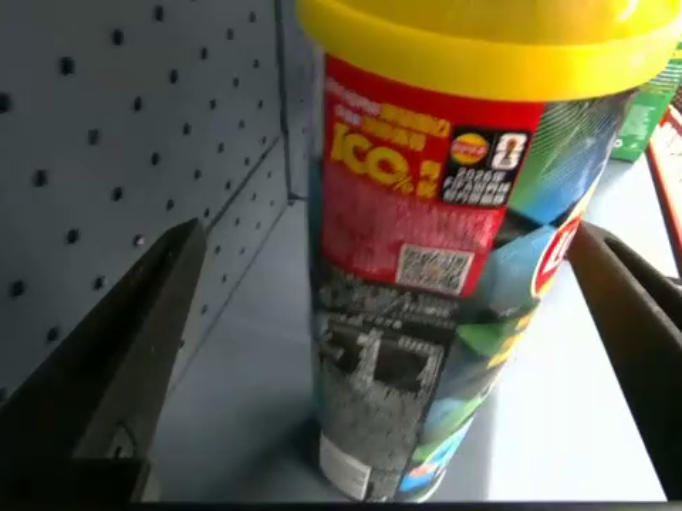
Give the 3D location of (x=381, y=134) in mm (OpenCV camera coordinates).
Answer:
(7, -21, 82)

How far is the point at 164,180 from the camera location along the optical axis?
0.667 ft

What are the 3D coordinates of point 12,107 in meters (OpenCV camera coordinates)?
(-0.089, -0.040, 0.127)

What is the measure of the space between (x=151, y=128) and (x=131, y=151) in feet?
0.049

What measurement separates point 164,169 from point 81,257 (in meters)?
0.055

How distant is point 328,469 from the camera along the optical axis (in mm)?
195

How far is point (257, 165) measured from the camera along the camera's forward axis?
29.6 centimetres

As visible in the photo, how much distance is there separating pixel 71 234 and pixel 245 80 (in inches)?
5.28

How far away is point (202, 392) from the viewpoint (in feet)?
0.787

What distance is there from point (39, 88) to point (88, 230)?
5.1 centimetres

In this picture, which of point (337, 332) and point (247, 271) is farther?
point (247, 271)

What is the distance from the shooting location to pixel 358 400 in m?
0.142

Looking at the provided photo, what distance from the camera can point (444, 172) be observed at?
8.2 centimetres

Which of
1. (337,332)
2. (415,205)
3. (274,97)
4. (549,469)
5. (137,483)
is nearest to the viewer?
(137,483)

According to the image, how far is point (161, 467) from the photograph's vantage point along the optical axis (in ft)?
0.687

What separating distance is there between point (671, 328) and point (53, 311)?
6.91 inches

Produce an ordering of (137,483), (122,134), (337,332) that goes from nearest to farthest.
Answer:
(137,483) → (337,332) → (122,134)

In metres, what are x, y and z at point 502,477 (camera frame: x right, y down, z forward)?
(0.073, 0.100, 0.205)

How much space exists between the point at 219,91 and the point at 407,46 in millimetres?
184

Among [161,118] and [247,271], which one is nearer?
[161,118]

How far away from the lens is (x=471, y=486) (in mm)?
202

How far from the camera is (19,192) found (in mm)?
135

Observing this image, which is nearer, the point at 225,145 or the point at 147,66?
the point at 147,66
